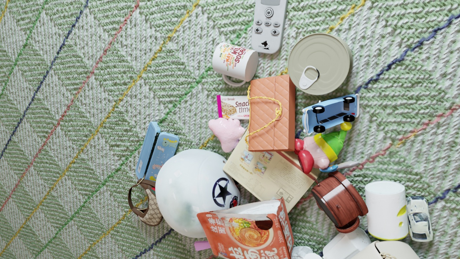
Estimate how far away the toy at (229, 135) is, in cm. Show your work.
Edge pixels: (211, 119), (230, 151)
True size ≈ 10.0 cm
Apparent size = √((230 − 211)² + (151 − 119)²) = 37 px
Focal length ≈ 330 px
Distance from the camera = focal length × true size ÷ apparent size = 330 × 10.0 ÷ 37 = 89.2 cm
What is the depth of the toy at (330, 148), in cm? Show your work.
Edge pixels: (294, 140), (352, 126)
True size ≈ 13.4 cm
Apparent size = √((352 − 294)² + (140 − 126)²) = 60 px
Distance from the camera = focal length × true size ÷ apparent size = 330 × 13.4 ÷ 60 = 73.7 cm
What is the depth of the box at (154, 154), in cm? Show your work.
Edge pixels: (156, 122), (138, 179)
True size ≈ 18.5 cm
Apparent size = √((156 − 138)² + (179 − 122)²) = 60 px
Distance from the camera = focal length × true size ÷ apparent size = 330 × 18.5 ÷ 60 = 101.8 cm
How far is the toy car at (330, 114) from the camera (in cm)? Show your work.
Edge pixels: (302, 121), (359, 107)
True size ≈ 12.6 cm
Apparent size = √((359 − 302)² + (121 − 107)²) = 59 px
Distance from the camera = focal length × true size ÷ apparent size = 330 × 12.6 ÷ 59 = 70.5 cm
